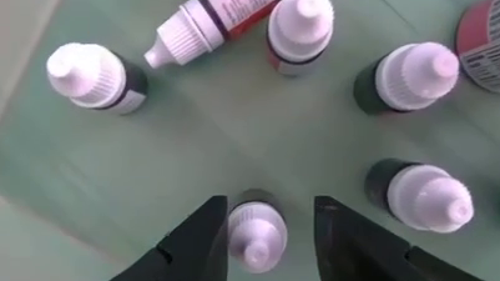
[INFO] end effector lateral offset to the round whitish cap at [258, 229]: 0.4 cm left
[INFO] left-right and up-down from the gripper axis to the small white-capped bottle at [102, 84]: 4.7 cm left and 3.2 cm up
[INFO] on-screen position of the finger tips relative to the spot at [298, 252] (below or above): above
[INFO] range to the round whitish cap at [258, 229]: 11.0 cm
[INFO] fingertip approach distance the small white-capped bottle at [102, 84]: 1.5 cm
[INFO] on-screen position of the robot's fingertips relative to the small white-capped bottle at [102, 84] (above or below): below
